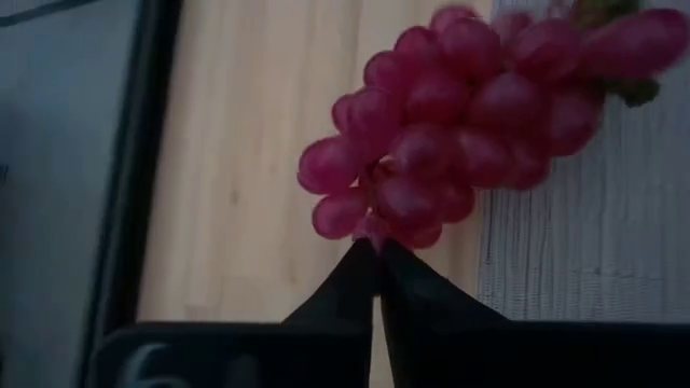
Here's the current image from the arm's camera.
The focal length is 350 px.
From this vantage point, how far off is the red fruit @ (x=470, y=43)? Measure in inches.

Roughly 4.2 inches from the viewpoint.

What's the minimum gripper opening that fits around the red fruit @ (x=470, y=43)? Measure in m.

About 0.016 meters across.

